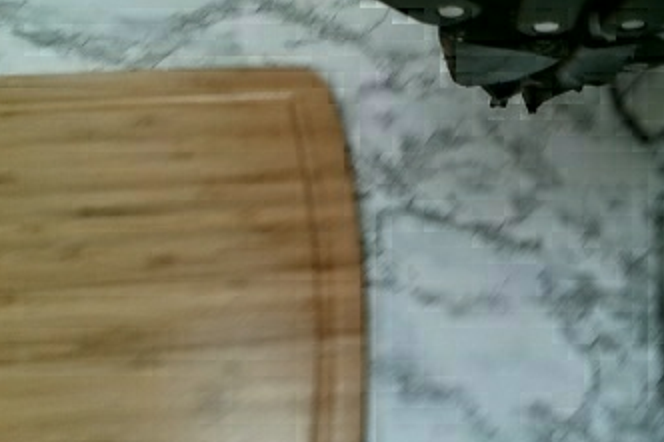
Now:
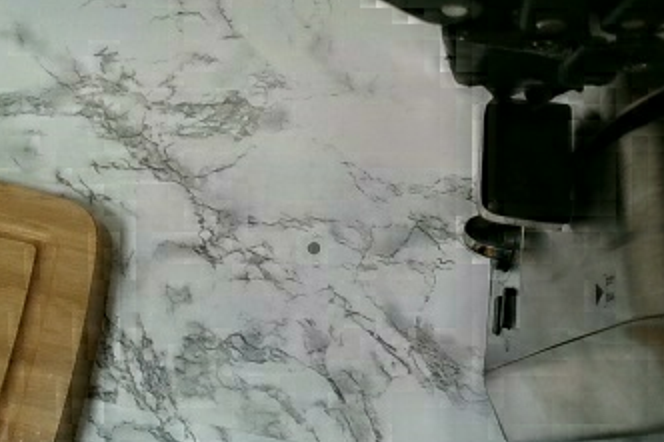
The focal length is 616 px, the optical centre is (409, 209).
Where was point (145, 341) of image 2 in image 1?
[376, 153]
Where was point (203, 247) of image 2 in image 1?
[388, 82]
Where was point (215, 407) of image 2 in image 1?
[441, 182]
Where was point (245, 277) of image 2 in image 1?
[425, 95]
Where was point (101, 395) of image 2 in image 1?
[363, 194]
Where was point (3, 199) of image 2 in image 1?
[248, 79]
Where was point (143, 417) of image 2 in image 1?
[397, 200]
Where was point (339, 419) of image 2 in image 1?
[525, 168]
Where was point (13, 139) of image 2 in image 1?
[219, 45]
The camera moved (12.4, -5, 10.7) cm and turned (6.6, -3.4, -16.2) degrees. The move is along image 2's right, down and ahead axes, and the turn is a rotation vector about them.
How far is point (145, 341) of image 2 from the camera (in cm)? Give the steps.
In image 1: (376, 153)
Lens distortion: small
With the camera's turn undone = (376, 153) rotated by (-6.6, 3.4, 16.2) degrees = (419, 221)
Shift in x = 419 - 145 = 274 px
Pixels from centre = 419 - 409 = 10 px
Depth = (focal length * move right - pixels from centre * move ahead) / shift = (616 * 12.4 - 10 * 10.7) / 274 = (7638.4 - 107) / 274 = 7531.4 / 274 = 27.5 cm
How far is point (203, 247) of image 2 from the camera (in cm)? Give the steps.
In image 1: (388, 82)
Lens distortion: small
With the camera's turn undone = (388, 82) rotated by (-6.6, 3.4, 16.2) degrees = (450, 158)
Shift in x = 450 - 203 = 247 px
Pixels from centre = 450 - 409 = 41 px
Depth = (focal length * move right - pixels from centre * move ahead) / shift = (616 * 12.4 - 41 * 10.7) / 247 = (7638.4 - 438.7) / 247 = 7199.7 / 247 = 29.1 cm
